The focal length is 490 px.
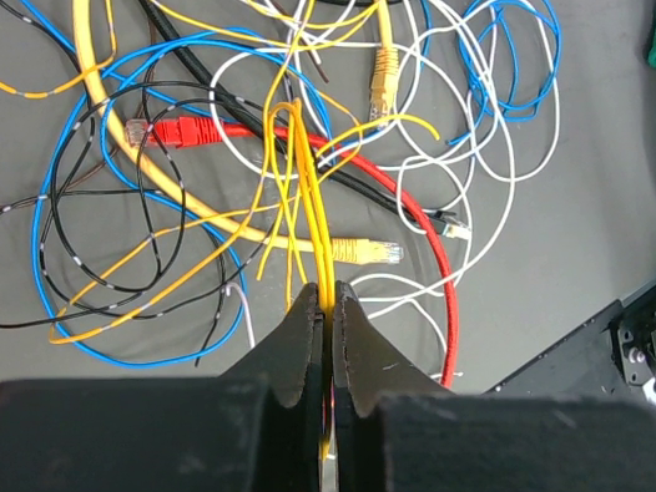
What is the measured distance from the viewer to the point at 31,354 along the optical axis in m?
0.206

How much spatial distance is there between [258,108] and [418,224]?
0.113 meters

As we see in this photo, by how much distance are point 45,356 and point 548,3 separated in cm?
37.0

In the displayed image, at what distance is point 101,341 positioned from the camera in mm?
219

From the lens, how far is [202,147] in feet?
0.755

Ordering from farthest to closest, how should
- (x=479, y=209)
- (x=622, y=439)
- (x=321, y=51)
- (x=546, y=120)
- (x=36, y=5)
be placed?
(x=546, y=120) → (x=479, y=209) → (x=321, y=51) → (x=36, y=5) → (x=622, y=439)

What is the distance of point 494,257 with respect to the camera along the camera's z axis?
1.098 ft

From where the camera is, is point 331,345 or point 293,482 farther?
point 331,345

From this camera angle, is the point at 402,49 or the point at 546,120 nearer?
the point at 402,49

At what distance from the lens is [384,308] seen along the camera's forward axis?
0.293m

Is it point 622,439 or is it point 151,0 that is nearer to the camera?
point 622,439

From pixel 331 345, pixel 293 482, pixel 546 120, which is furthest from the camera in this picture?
pixel 546 120

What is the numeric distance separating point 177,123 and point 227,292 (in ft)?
0.277

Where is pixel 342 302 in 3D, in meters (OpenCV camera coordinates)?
(0.004, 0.014, 0.125)

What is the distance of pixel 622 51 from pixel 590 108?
0.062 meters

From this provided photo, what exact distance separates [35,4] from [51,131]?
0.051 metres

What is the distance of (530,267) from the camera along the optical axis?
35.4cm

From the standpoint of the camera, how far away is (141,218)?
222 mm

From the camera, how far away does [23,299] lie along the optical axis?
0.664 feet

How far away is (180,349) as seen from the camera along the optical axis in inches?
9.32

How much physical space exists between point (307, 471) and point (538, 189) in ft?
1.101

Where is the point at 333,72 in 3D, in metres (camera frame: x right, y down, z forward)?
(0.003, -0.093, 0.259)

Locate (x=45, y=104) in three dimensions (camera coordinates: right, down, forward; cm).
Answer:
(-11.7, -5.9, 19.8)
